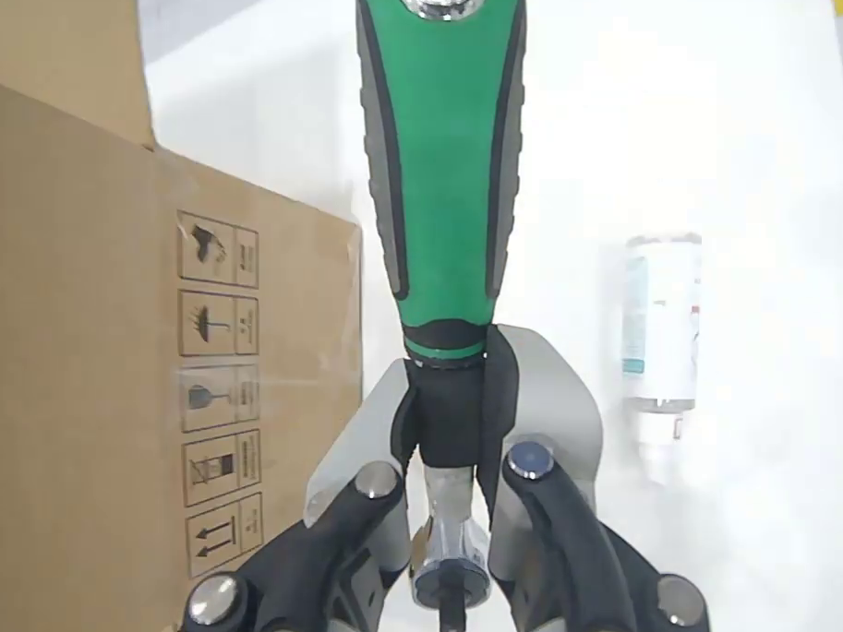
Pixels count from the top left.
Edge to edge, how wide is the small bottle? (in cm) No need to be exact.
4 cm

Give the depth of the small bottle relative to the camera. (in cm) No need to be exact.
23 cm

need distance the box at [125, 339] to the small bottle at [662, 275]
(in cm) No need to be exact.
25 cm

